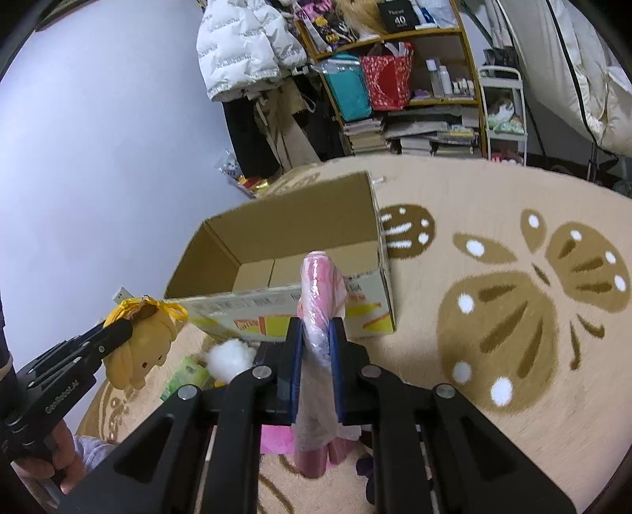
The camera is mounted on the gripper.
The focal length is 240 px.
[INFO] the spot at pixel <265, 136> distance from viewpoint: 107.8 cm
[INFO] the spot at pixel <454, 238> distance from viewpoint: 28.7 cm
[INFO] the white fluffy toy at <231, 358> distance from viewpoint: 24.3 cm
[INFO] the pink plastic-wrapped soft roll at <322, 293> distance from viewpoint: 12.3 cm
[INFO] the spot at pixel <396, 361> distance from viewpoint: 21.9 cm
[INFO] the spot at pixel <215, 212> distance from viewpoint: 127.5 cm
